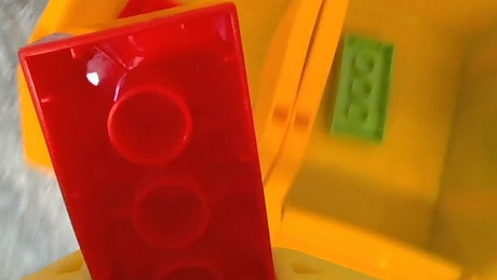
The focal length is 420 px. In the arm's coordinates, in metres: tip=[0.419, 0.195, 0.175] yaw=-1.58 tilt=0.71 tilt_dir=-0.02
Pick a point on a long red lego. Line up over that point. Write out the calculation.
Long red lego: pixel (168, 199)
Where the gripper would land: (194, 272)
Offset right in the picture ≈ -0.004 m
Offset up in the picture ≈ 0.013 m
Picture right, in the arm's axes = (cos(yaw), sin(yaw)) = (cos(-1.58), sin(-1.58)) = (-0.009, -1.000)
Picture up, in the arm's axes = (-sin(yaw), cos(yaw)) = (1.000, -0.009)
Move = offset right × picture right + offset up × picture up = -0.004 × (-0.009, -1.000) + 0.013 × (1.000, -0.009) = (0.013, 0.004) m
New position = tip + move = (0.419, 0.195) + (0.013, 0.004) = (0.432, 0.199) m
Length of the move = √(0.013² + 0.004²) = 0.014 m
Lined up before the move (within 0.02 m)? 0.014 < 0.02, so yes
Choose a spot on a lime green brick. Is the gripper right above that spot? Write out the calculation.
Lime green brick: pixel (361, 85)
Where the gripper would land: (194, 272)
Offset right in the picture ≈ 0.104 m
Offset up in the picture ≈ 0.092 m
Picture right, in the arm's axes = (cos(yaw), sin(yaw)) = (cos(-1.58), sin(-1.58)) = (-0.009, -1.000)
Picture up, in the arm's axes = (-sin(yaw), cos(yaw)) = (1.000, -0.009)
Move = offset right × picture right + offset up × picture up = 0.104 × (-0.009, -1.000) + 0.092 × (1.000, -0.009) = (0.091, -0.105) m
New position = tip + move = (0.419, 0.195) + (0.091, -0.105) = (0.510, 0.090) m
Length of the move = √(0.091² + (-0.105)²) = 0.139 m
Lined up (within 0.02 m)? 0.139 ≥ 0.02, so no
